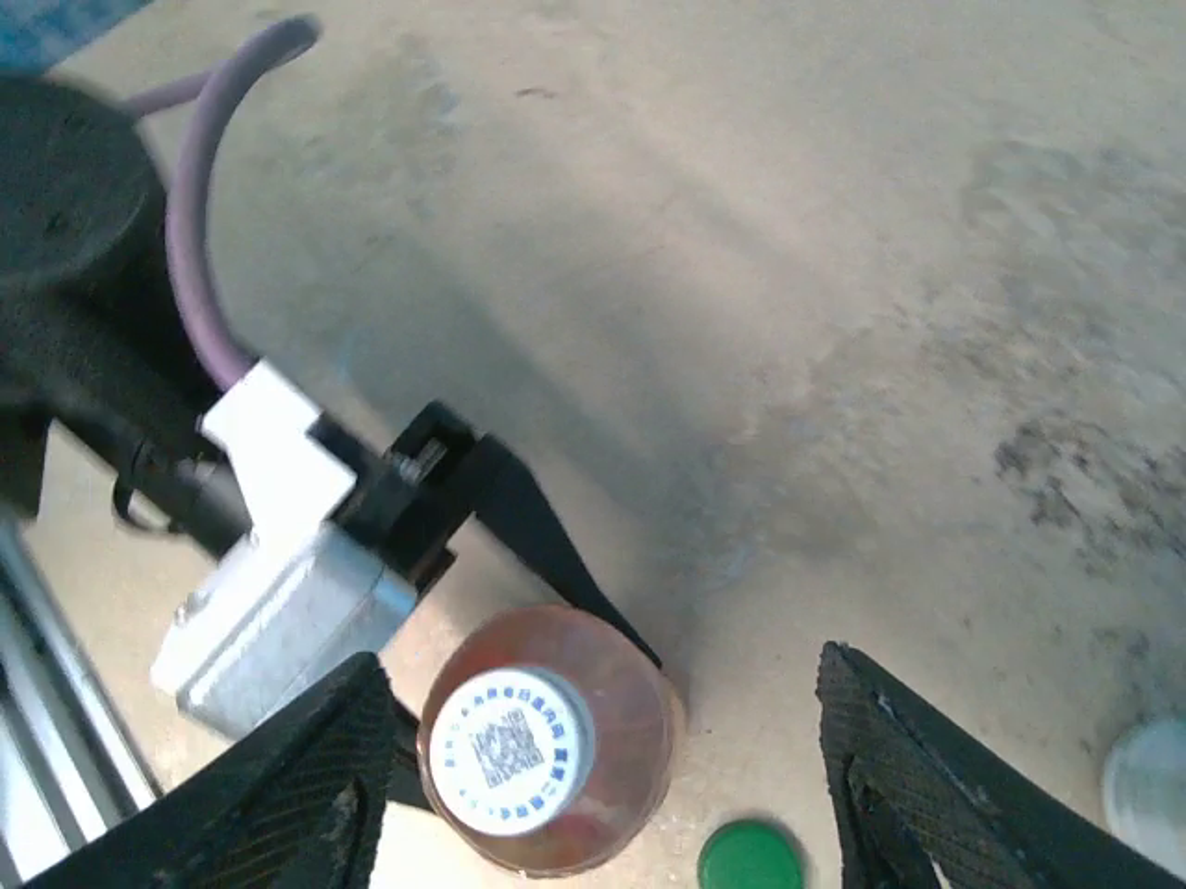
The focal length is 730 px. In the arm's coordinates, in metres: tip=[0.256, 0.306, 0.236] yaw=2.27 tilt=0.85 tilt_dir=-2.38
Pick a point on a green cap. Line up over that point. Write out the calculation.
Green cap: pixel (751, 856)
Where the gripper would land: (630, 701)
Error right in the picture ≈ 0.040 m
Error up in the picture ≈ -0.055 m
Picture right, in the arm's axes = (cos(yaw), sin(yaw)) = (cos(2.27), sin(2.27)) = (-0.644, 0.765)
Picture up, in the arm's axes = (-sin(yaw), cos(yaw)) = (-0.765, -0.644)
Move = error right × picture right + error up × picture up = 0.040 × (-0.644, 0.765) + (-0.055) × (-0.765, -0.644) = (0.016, 0.066) m
Goal = tip + move = (0.256, 0.306) + (0.016, 0.066) = (0.272, 0.372) m
Length of the move = √(0.016² + 0.066²) = 0.068 m
Already lined up (within 0.02 m)? 0.068 ≥ 0.02, so no
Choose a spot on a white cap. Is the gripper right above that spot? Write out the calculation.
White cap: pixel (504, 745)
Where the gripper would land: (630, 701)
Error right in the picture ≈ -0.023 m
Error up in the picture ≈ -0.008 m
Picture right, in the arm's axes = (cos(yaw), sin(yaw)) = (cos(2.27), sin(2.27)) = (-0.644, 0.765)
Picture up, in the arm's axes = (-sin(yaw), cos(yaw)) = (-0.765, -0.644)
Move = error right × picture right + error up × picture up = -0.023 × (-0.644, 0.765) + (-0.008) × (-0.765, -0.644) = (0.021, -0.012) m
Goal = tip + move = (0.256, 0.306) + (0.021, -0.012) = (0.277, 0.294) m
Length of the move = √(0.021² + (-0.012)²) = 0.024 m
Lined up (within 0.02 m)? 0.024 ≥ 0.02, so no
